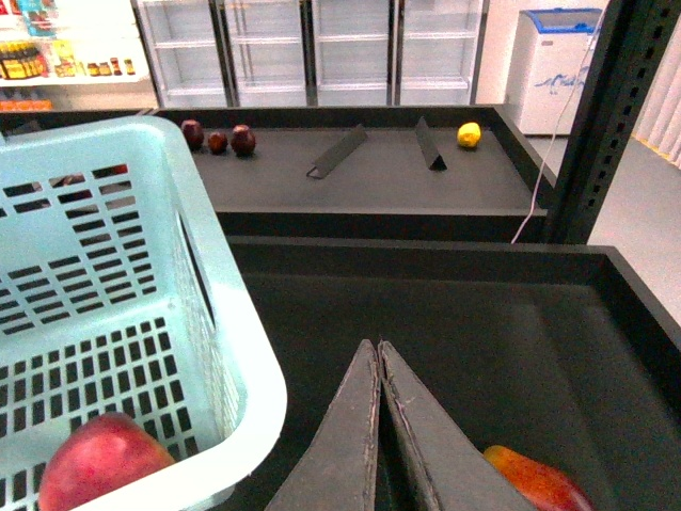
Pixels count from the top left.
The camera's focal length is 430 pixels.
Pixel [318, 197] closer than 200 cm to the lens? Reply YES or NO. -> YES
Compute the depth of pixel [344, 144] in camera coordinates. -> 126.8 cm
Judge whether pixel [318, 454] lies more than 10 cm away from the camera. Reply YES or NO. -> NO
Which is further into the scene, pixel [456, 166] or pixel [187, 357]? -> Pixel [456, 166]
What's the distance from my viewpoint to pixel [91, 189]? -> 32.7 cm
Kindly provide the distance between pixel [456, 166] and pixel [344, 144]. -> 33.4 cm
Work out how far pixel [552, 205] is from the camera's viewpoint. -> 78.4 cm
